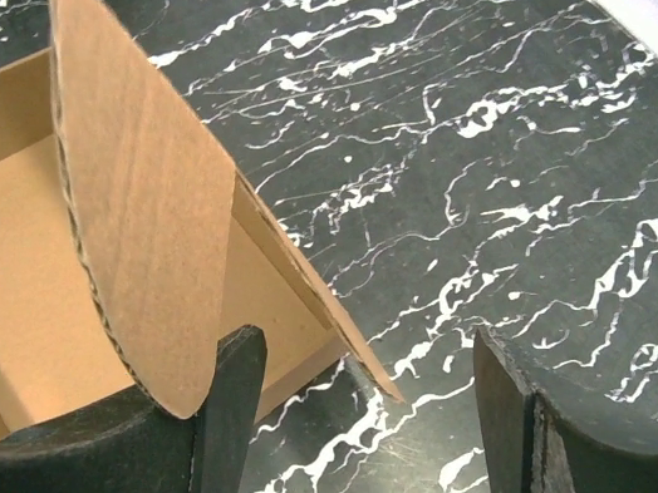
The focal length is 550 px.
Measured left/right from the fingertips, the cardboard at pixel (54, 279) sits 207 millimeters to the left.
